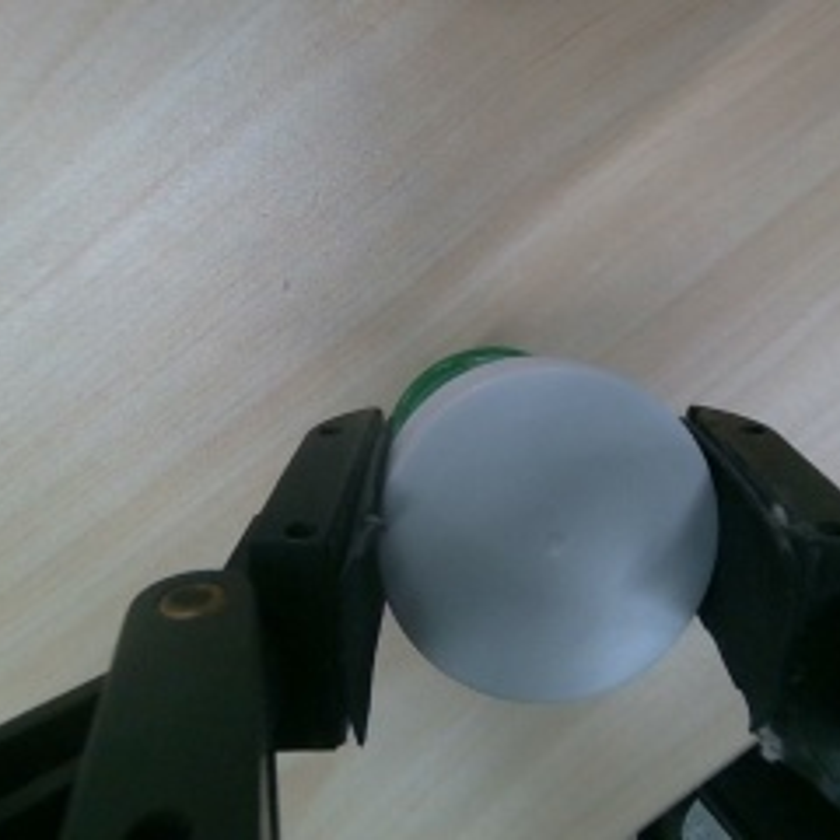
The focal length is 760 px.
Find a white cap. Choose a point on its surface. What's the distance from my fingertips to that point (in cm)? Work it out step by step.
Where the fingertips would meet: pixel (527, 470), depth ~ 11.4 cm
White cap: pixel (547, 533), depth ~ 8.4 cm
Ahead = object depth - fingertip depth = 8.4 - 11.4 = -3.0 cm
Right of the fingertips ~ 0.0 cm
Down from the fingertips ~ 0.5 cm
Straight-line distance = sqrt(ahead**2 + right**2 + down**2) = sqrt((-3.0)**2 + 0.0**2 + 0.5**2) = 3.0 cm
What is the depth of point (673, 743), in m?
0.196
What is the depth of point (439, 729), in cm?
18.6
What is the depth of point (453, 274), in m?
0.162
